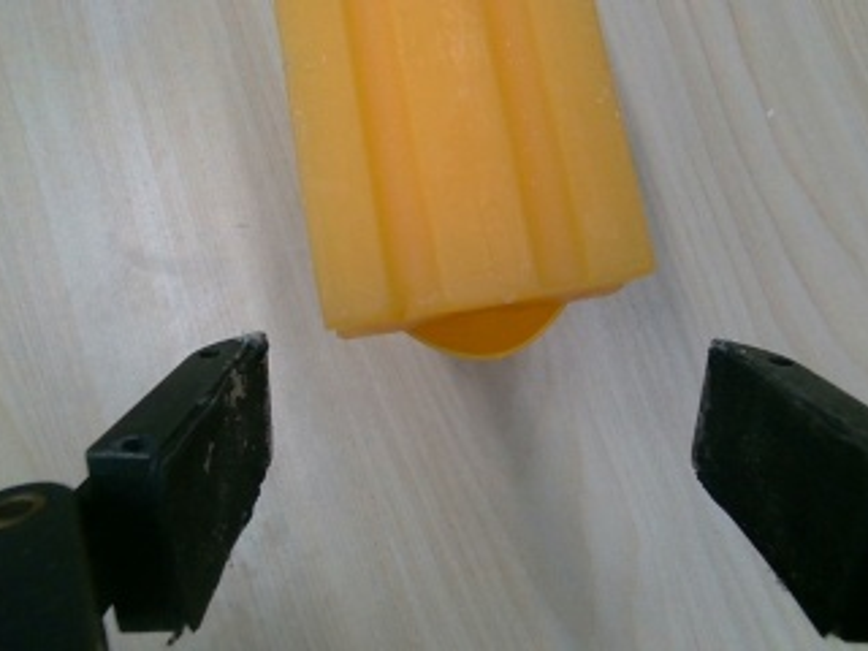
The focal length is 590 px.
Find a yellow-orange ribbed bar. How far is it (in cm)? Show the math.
Position in the image: (476, 218)
Endpoints: (305, 190), (625, 144)
Span in pixels = sqrt((625 - 305)^2 + (190 - 144)^2) = 323 px
Physical span ≈ 7.0 cm
Depth = focal length * physical span / span in pixels = 590 * 7.0 / 323 = 12.8 cm
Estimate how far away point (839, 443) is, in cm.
6.8
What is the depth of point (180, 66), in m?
0.218
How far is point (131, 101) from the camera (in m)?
0.216
